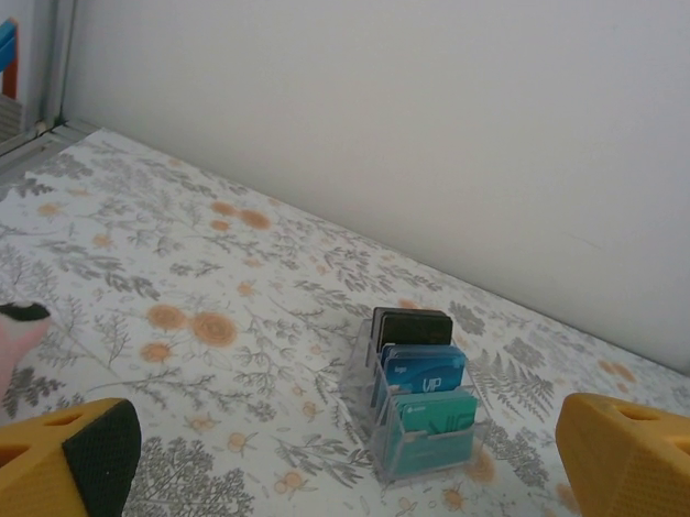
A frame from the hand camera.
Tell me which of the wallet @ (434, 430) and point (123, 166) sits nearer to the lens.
Between the wallet @ (434, 430) and point (123, 166), the one that comes first in depth is the wallet @ (434, 430).

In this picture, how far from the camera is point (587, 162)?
The distance from the camera to point (587, 162) comes out to 64.0 cm.

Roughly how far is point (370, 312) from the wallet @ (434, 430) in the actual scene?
The real-world distance between point (370, 312) and the wallet @ (434, 430) is approximately 17.3 cm.

